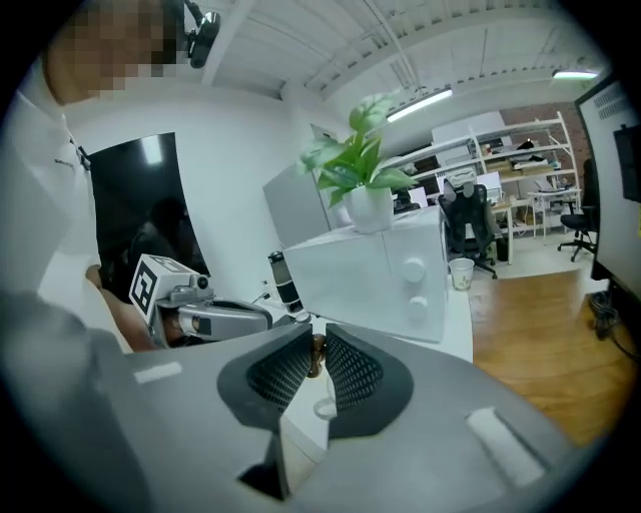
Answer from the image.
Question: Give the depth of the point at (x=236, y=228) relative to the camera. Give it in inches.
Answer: 39.4 in

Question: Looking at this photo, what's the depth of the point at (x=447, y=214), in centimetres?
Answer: 134.2 cm

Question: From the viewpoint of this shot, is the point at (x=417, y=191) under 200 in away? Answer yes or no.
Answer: Yes

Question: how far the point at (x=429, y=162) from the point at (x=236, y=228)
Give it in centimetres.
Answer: 528.1 cm

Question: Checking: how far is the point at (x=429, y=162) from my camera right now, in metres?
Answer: 3.569 m

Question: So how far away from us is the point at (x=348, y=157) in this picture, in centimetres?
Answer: 25.8 cm

